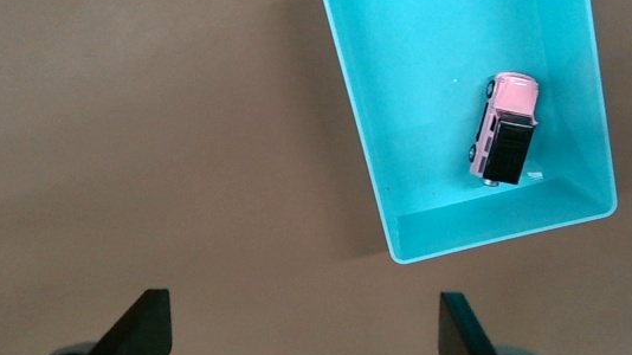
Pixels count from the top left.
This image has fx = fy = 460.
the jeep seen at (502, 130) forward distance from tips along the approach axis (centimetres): 32.7
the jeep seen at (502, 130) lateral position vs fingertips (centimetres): right by 18.6
